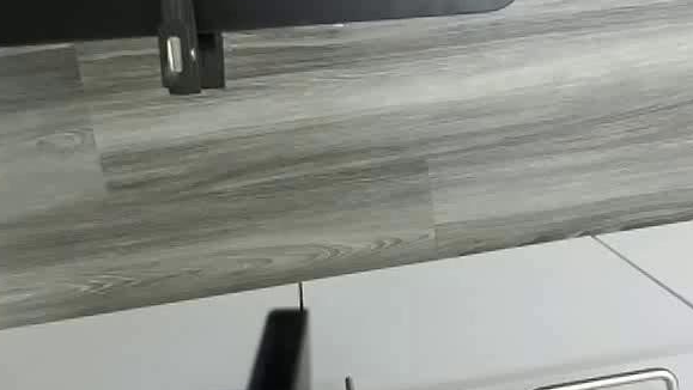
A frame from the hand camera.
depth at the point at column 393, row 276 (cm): 118
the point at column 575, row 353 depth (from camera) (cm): 82
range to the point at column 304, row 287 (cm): 118
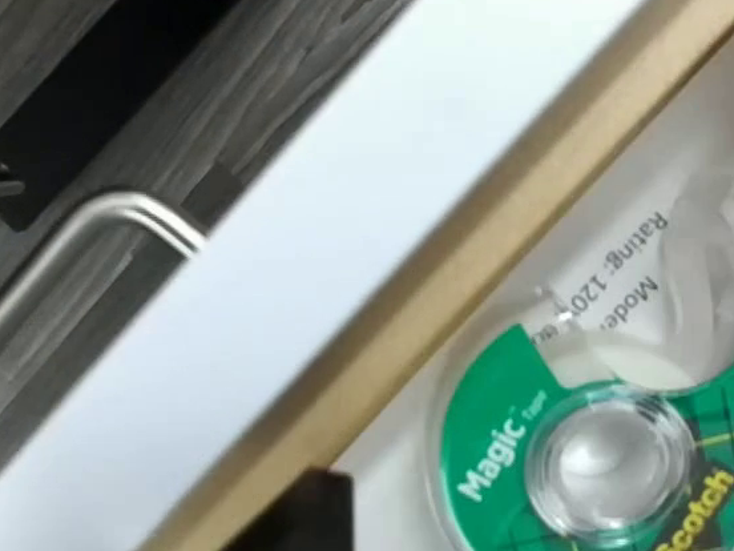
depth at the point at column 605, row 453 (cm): 20
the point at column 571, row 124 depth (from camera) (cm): 13
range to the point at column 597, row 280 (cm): 22
